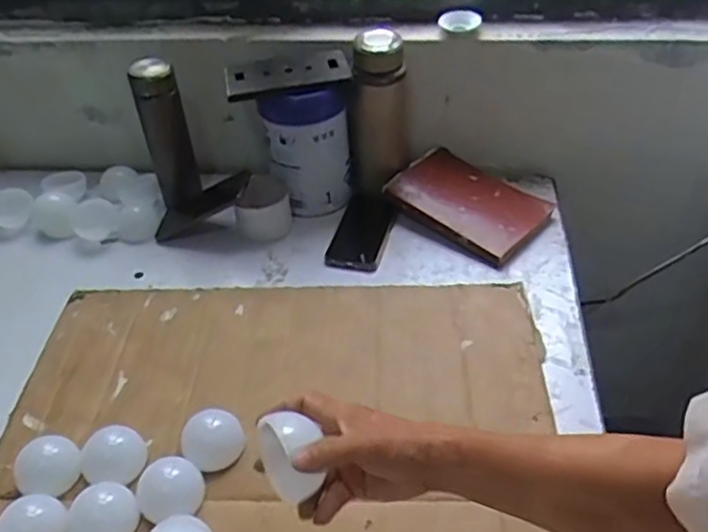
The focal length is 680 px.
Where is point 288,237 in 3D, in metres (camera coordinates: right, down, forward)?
(-0.097, -0.042, 0.994)

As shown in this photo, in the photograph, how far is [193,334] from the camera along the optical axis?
84.8 centimetres

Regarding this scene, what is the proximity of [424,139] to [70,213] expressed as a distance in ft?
1.827

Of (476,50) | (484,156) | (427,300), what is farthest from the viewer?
(484,156)

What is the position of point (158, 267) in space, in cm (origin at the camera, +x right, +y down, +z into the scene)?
(-27.7, 0.2, 95.9)

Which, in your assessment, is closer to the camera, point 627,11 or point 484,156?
point 627,11

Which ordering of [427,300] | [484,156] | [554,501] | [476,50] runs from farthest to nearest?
1. [484,156]
2. [476,50]
3. [427,300]
4. [554,501]

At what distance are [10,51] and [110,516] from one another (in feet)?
2.525

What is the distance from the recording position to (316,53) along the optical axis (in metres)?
0.964

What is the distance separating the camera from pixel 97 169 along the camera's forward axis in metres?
1.157

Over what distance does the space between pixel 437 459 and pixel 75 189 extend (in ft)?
2.644

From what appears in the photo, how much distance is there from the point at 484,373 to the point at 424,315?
10.7 centimetres

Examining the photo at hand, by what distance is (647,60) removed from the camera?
949 mm

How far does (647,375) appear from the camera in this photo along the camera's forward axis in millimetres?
1264

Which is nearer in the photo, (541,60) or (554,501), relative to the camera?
(554,501)

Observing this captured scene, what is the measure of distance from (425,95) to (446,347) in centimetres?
41.6

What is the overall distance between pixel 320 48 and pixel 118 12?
33.8 cm

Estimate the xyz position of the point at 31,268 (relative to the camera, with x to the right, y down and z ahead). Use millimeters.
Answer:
(-461, 3, 966)

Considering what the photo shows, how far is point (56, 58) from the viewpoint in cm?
106.0

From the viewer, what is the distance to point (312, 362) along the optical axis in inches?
30.75

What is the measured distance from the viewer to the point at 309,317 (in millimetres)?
838

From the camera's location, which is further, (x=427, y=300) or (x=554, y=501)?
(x=427, y=300)

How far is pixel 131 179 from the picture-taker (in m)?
1.083
